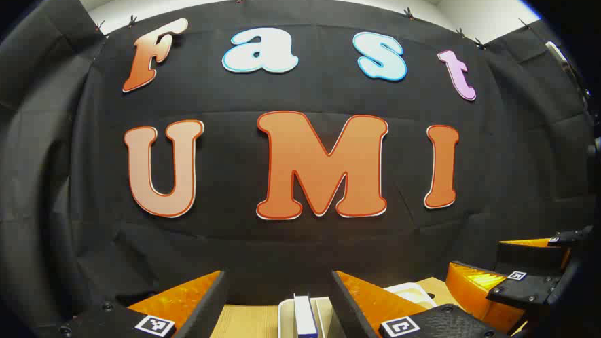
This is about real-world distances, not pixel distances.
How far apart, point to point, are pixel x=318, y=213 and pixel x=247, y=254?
24.4 centimetres
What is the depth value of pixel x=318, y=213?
56.5 centimetres
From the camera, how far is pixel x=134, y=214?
52.0 centimetres
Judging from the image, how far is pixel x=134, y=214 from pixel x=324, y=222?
58.7 centimetres
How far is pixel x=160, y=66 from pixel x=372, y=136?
71.0 centimetres
